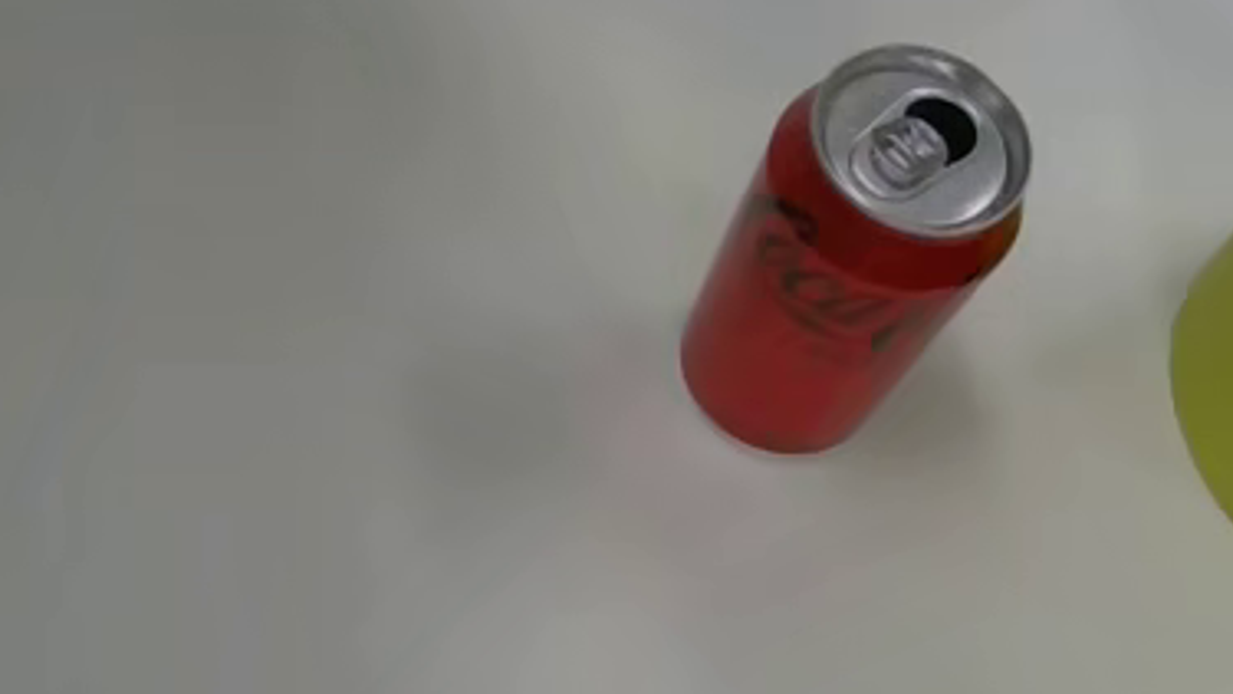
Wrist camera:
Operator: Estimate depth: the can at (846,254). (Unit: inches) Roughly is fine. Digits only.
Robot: 12
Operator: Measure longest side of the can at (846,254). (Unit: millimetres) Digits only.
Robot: 126
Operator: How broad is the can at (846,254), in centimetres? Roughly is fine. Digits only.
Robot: 6
